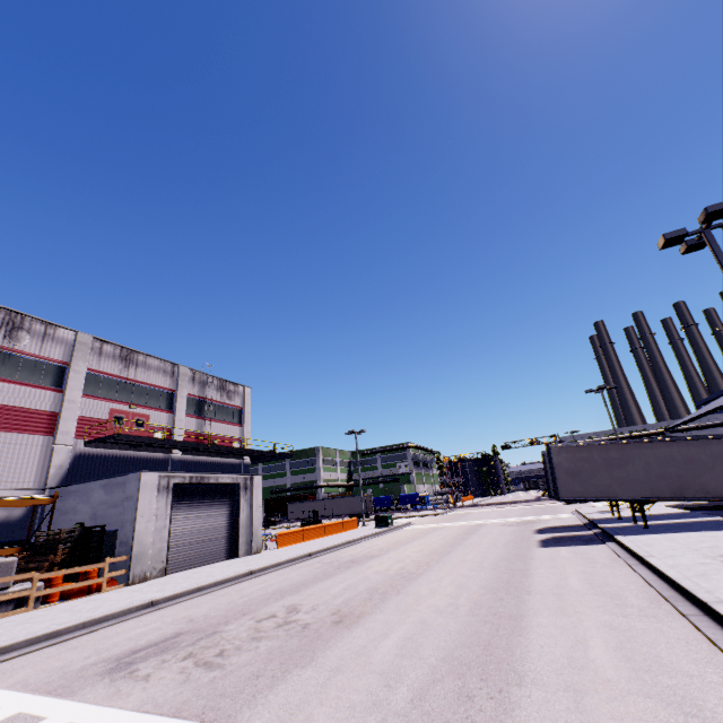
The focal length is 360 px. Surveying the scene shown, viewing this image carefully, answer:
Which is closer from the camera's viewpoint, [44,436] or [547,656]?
[547,656]

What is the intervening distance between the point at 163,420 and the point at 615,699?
100 feet

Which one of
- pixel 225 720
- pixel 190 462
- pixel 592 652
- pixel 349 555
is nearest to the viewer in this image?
pixel 225 720

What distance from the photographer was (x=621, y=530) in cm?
1697

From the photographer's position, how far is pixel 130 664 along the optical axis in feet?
25.1

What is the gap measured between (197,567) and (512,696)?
64.1 ft

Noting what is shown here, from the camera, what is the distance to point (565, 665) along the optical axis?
5703 mm

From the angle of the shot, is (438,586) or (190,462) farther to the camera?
(190,462)

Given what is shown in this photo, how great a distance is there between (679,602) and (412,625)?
5668 mm

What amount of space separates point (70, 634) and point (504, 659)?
11641 millimetres

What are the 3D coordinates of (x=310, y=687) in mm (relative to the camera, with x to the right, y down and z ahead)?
(-837, 5307, 5887)

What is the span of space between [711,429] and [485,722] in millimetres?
85236

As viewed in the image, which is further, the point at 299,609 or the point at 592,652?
the point at 299,609

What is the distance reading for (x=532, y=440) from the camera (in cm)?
5503

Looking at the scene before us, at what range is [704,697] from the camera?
4562mm

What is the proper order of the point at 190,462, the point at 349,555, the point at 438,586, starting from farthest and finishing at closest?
1. the point at 190,462
2. the point at 349,555
3. the point at 438,586

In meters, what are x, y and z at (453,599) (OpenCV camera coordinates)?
(2.52, 6.50, 9.88)

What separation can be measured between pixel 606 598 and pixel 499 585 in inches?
114

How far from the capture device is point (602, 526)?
1859cm

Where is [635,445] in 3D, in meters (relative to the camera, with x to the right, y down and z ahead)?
(13.30, 4.09, 17.55)

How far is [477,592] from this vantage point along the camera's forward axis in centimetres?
1028

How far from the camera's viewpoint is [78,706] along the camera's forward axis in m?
6.07

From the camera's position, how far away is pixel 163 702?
19.4ft
